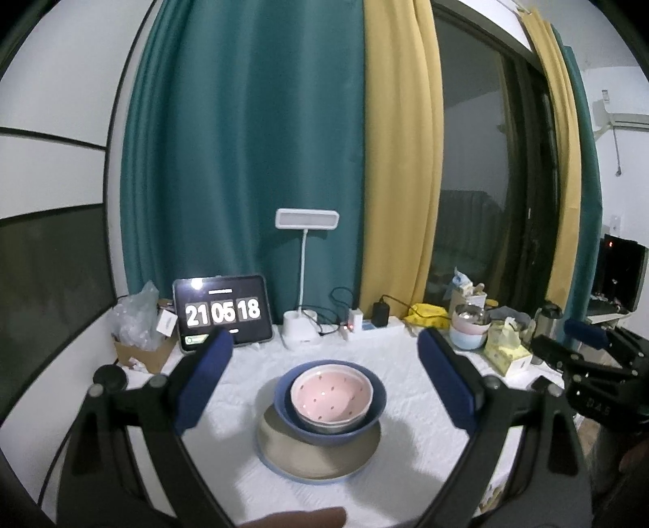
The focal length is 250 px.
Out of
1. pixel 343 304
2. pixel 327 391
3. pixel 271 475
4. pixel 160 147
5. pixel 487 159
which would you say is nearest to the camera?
pixel 271 475

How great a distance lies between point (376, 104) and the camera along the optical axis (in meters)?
0.562

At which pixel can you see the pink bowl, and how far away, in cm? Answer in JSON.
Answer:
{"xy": [332, 396], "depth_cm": 37.8}

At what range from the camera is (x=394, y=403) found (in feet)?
1.412

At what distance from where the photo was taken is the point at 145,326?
414mm

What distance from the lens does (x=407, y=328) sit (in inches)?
29.20

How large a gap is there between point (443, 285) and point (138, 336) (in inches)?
45.78

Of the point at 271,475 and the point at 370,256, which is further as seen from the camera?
the point at 370,256

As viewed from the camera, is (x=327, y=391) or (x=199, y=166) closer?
(x=327, y=391)

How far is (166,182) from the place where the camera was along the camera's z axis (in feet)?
1.772

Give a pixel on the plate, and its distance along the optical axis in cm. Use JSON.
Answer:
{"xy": [312, 459], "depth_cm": 29.3}

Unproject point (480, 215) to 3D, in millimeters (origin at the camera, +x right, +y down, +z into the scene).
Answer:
(903, -274, 1212)

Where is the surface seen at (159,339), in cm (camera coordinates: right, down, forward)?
(-35.6, 16.6, 44.1)

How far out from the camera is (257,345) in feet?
1.952

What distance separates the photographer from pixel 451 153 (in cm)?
108.2

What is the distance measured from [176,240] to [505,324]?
2.954ft

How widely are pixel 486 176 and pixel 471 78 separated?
617 mm

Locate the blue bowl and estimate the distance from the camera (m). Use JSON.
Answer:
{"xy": [284, 400], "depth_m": 0.323}

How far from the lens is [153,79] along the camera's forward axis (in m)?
0.430

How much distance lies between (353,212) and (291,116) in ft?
1.029
